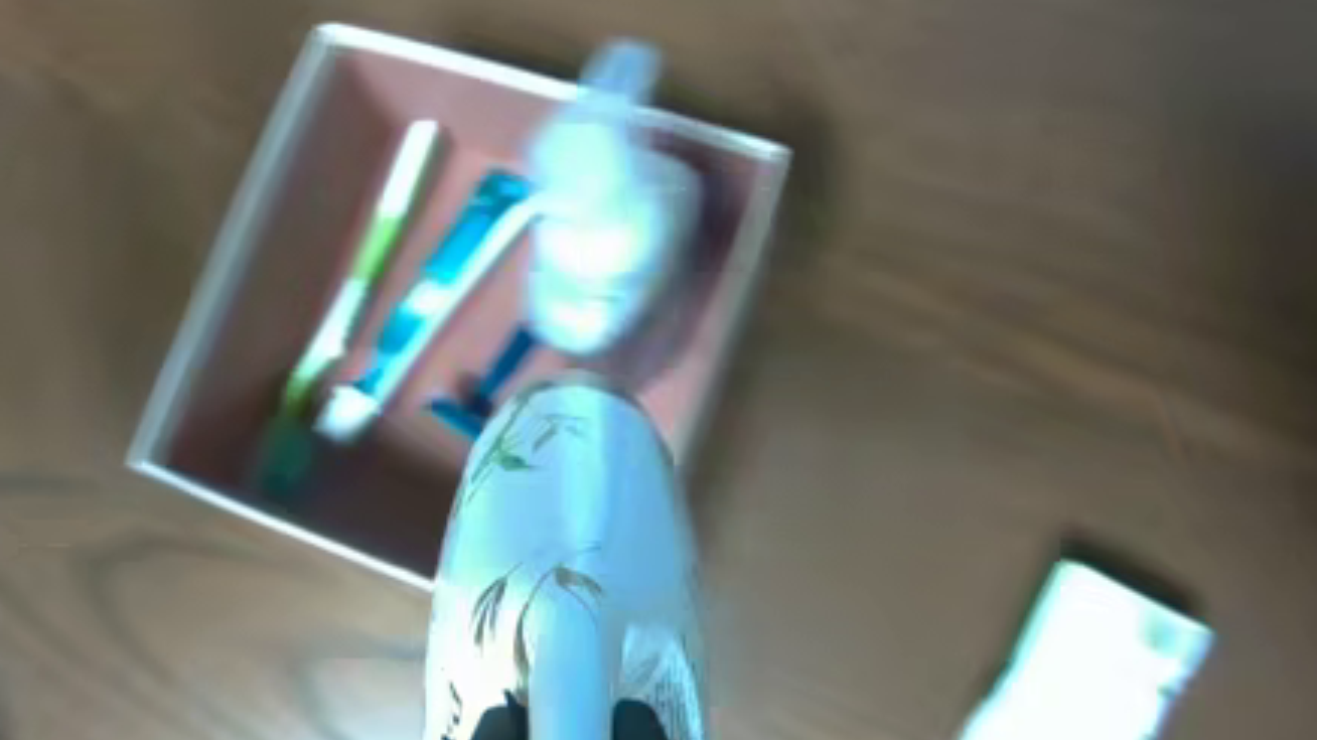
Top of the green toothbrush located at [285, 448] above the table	2.9 cm.
